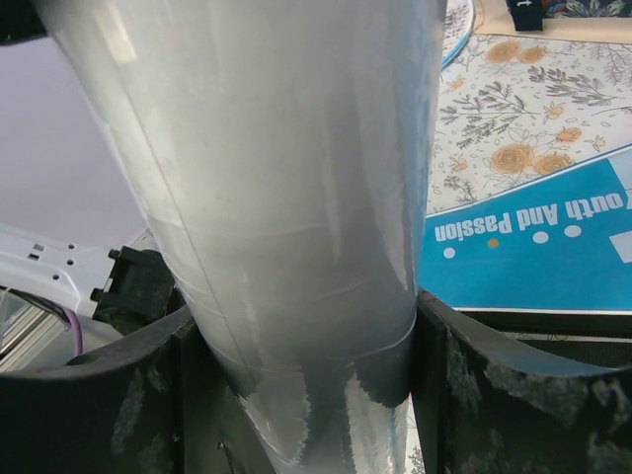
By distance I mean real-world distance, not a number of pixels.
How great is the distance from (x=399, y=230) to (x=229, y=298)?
3.5cm

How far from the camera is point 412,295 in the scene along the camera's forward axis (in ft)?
0.312

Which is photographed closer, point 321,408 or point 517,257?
point 321,408

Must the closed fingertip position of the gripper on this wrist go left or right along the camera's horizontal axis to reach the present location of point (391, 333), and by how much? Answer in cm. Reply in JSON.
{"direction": "right", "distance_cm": 1.9}

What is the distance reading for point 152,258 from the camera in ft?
1.391

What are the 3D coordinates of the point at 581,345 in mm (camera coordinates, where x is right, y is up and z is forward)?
(194, -77, 284)

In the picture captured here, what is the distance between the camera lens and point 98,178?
2.124ft

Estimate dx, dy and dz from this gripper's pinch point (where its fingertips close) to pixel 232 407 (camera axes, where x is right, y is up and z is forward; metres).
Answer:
(-0.093, -0.160, 0.266)

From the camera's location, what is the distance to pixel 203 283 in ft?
0.239

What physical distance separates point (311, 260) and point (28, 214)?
0.739 m

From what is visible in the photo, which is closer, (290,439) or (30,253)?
(290,439)

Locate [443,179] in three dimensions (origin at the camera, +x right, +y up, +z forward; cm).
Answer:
(13.9, 7.0, 43.3)

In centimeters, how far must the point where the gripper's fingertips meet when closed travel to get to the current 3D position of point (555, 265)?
25.3

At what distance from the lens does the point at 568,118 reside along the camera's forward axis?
392 millimetres

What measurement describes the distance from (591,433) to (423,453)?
0.261ft

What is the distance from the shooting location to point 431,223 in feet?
1.272

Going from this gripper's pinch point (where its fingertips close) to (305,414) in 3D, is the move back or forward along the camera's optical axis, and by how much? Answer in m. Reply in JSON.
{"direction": "back", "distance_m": 0.049}

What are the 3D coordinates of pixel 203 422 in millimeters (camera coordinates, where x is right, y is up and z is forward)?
(-32, -50, 106)

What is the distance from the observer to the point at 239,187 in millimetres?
57

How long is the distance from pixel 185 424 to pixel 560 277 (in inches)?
12.09

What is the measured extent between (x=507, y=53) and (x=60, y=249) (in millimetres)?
561

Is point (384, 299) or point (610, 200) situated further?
point (610, 200)

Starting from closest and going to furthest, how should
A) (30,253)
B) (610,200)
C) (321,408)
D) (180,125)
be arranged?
(180,125), (321,408), (610,200), (30,253)

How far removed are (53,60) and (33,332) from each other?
1.728 feet

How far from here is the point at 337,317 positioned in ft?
0.257

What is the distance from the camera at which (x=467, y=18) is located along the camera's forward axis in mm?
559

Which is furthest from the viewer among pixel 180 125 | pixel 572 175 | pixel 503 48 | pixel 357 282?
pixel 503 48
